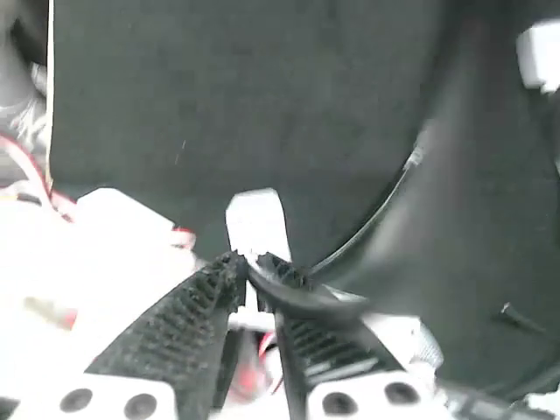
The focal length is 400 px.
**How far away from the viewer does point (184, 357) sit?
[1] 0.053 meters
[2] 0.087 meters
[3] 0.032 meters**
2

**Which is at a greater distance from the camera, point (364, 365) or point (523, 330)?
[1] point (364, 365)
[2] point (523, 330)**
2

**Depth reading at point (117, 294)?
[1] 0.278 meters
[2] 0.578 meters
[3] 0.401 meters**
1

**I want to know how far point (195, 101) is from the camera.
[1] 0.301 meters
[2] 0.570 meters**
1

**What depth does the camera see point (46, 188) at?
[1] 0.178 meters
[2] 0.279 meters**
2

